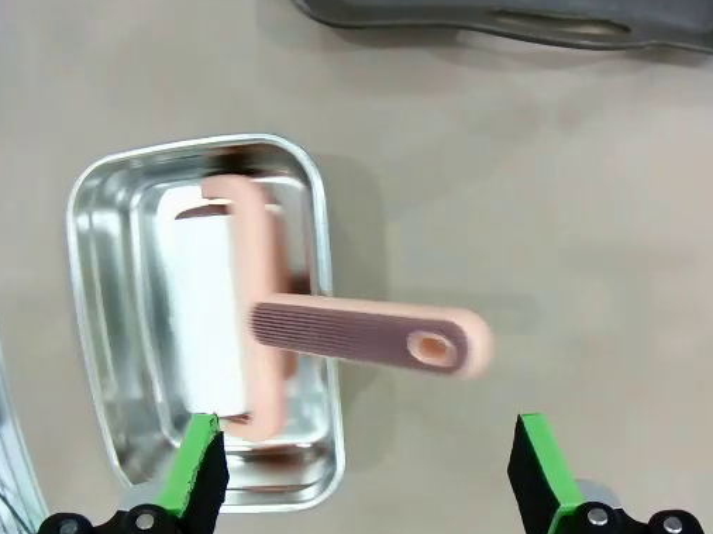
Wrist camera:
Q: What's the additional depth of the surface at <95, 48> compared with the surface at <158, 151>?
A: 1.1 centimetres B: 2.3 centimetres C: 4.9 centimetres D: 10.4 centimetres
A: C
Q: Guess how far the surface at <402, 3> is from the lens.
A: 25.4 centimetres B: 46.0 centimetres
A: A
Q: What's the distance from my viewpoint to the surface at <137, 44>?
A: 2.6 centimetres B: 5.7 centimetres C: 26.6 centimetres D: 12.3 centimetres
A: C
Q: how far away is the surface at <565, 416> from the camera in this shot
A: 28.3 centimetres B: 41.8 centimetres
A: A
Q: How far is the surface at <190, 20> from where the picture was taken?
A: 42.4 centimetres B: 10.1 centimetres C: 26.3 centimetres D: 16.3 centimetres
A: C
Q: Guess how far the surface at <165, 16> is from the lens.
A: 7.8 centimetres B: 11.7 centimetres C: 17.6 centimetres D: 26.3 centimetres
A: D
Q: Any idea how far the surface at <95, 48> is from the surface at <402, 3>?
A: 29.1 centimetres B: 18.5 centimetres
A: B
